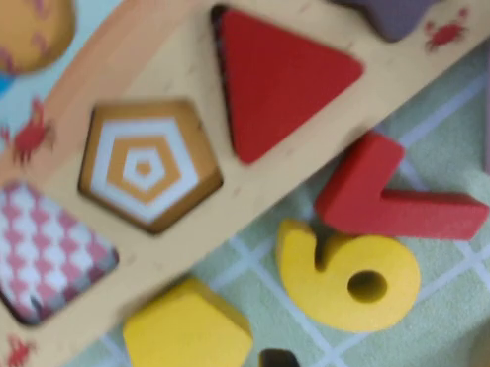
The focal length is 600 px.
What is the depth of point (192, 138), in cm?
14.9
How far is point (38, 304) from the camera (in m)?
0.162
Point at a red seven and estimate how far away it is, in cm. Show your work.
Position in the image: (393, 198)
Edge pixels: (338, 167), (445, 238)
Apparent size = √((445 − 338)² + (238 − 167)²) = 128 px
True size ≈ 3.3 cm
Depth = focal length × true size / apparent size = 600 × 3.3 / 128 = 15.5 cm
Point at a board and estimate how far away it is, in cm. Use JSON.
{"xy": [181, 242], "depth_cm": 15.6}
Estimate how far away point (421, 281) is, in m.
0.169
